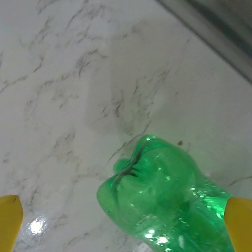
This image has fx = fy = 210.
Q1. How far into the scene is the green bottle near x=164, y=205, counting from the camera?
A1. 10.8 cm.

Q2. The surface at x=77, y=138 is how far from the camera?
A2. 15.9 cm.

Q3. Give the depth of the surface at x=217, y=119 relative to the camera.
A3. 15.8 cm.

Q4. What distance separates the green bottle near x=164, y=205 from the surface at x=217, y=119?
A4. 8.4 cm.

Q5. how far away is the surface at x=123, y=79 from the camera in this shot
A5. 15.6 cm.

